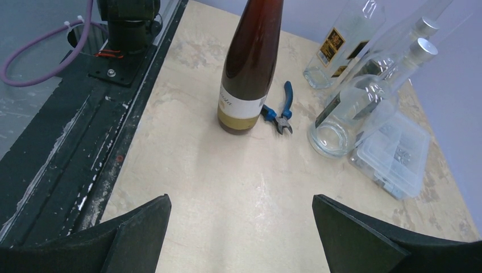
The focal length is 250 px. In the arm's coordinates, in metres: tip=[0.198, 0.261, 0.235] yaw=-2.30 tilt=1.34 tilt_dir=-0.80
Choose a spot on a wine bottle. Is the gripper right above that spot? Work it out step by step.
Wine bottle: at (250, 63)
Spot straight below the gripper: (190, 258)
Gap right in the image ≈ 0.031 m
Gap up in the image ≈ 0.204 m
Image right, in the arm's axes = (cos(yaw), sin(yaw)) = (cos(-2.30), sin(-2.30)) = (-0.666, -0.746)
Image up, in the arm's axes = (-sin(yaw), cos(yaw)) = (0.746, -0.666)
Move = gap right · image right + gap up · image up = 0.031 · (-0.666, -0.746) + 0.204 · (0.746, -0.666) = (0.132, -0.159) m
Target = tip + move = (0.198, 0.261) + (0.132, -0.159) = (0.330, 0.102) m
Distance to move = √(0.132² + (-0.159)²) = 0.207 m
Lined up (within 0.02 m)? 0.207 ≥ 0.02, so no
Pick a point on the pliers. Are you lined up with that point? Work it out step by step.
Pliers: at (268, 113)
Spot straight below the gripper: (190, 258)
Gap right in the image ≈ 0.118 m
Gap up in the image ≈ 0.258 m
Image right, in the arm's axes = (cos(yaw), sin(yaw)) = (cos(-2.30), sin(-2.30)) = (-0.666, -0.746)
Image up, in the arm's axes = (-sin(yaw), cos(yaw)) = (0.746, -0.666)
Move = gap right · image right + gap up · image up = 0.118 · (-0.666, -0.746) + 0.258 · (0.746, -0.666) = (0.114, -0.260) m
Target = tip + move = (0.198, 0.261) + (0.114, -0.260) = (0.312, 0.001) m
Distance to move = √(0.114² + (-0.260)²) = 0.284 m
Lined up (within 0.02 m)? 0.284 ≥ 0.02, so no
